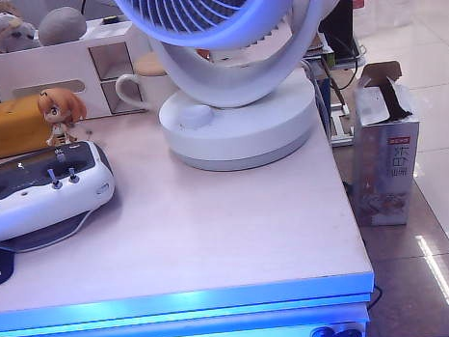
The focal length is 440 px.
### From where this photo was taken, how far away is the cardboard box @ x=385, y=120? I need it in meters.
1.331 meters

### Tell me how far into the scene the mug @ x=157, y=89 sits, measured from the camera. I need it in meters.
0.647 meters

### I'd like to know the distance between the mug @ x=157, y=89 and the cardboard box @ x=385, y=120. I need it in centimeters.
90.5 centimeters

